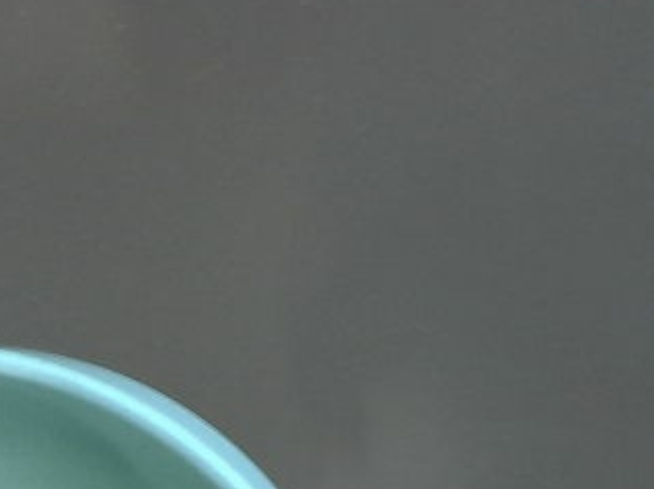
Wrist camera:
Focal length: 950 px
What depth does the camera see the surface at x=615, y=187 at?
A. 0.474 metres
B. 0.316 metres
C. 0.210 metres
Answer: C.
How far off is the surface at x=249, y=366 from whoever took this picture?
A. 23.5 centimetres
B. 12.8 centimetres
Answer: A.
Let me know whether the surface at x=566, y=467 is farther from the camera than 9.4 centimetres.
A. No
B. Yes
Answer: B.
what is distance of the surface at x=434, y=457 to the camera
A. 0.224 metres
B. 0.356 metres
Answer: A.
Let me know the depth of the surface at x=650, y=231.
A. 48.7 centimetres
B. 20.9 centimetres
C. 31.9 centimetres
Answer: B.
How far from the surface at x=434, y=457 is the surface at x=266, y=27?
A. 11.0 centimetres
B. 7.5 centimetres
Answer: A.
